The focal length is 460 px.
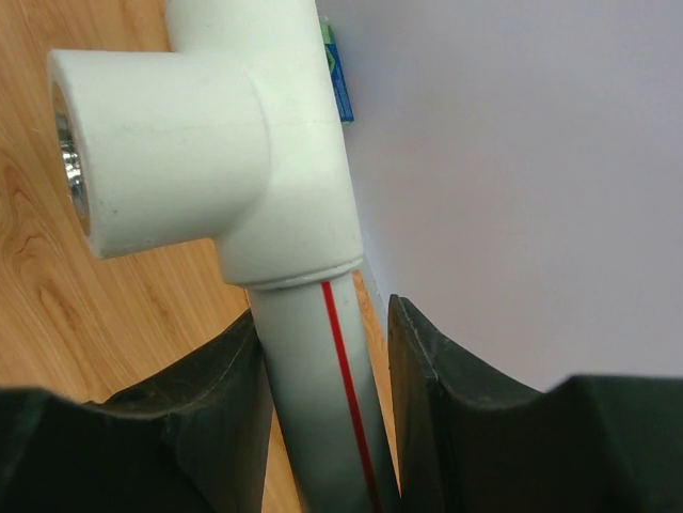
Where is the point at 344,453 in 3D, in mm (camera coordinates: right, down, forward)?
(1, 44, 101)

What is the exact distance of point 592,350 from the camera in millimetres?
477

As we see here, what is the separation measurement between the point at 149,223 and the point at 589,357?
511 millimetres

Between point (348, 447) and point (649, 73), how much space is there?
39.3 cm

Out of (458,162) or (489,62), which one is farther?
(458,162)

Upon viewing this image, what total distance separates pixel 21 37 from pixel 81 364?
29.5 cm

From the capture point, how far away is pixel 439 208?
538mm

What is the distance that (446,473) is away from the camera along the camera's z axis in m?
0.065

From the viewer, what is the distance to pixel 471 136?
1.558ft

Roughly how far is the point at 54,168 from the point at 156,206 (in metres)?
0.402

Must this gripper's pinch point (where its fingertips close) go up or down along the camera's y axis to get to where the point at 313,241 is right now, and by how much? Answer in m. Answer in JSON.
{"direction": "up", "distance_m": 0.020}

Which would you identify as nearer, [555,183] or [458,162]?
[555,183]

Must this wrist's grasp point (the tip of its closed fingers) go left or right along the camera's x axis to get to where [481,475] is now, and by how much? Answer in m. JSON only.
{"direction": "right", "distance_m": 0.026}

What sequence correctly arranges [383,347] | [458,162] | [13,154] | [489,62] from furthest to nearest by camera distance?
[383,347], [458,162], [489,62], [13,154]

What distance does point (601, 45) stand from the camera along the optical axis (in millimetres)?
368

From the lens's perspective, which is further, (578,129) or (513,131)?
(513,131)

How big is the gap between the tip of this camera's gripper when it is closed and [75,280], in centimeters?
35.0

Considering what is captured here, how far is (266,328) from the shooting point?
10.3cm

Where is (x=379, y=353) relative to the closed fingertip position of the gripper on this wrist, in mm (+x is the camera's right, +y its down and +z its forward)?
(62, 119, 500)

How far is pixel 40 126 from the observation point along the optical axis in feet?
1.308

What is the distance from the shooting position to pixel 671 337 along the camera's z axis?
0.419 meters

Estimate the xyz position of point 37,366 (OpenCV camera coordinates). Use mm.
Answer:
(-263, 95, 388)

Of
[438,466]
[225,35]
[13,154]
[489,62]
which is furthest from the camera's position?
[489,62]

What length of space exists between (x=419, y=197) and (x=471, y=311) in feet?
0.506

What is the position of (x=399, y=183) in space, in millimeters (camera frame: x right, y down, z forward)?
(71, -90, 562)

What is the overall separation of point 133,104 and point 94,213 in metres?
0.020

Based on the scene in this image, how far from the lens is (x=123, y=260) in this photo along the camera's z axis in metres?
0.438
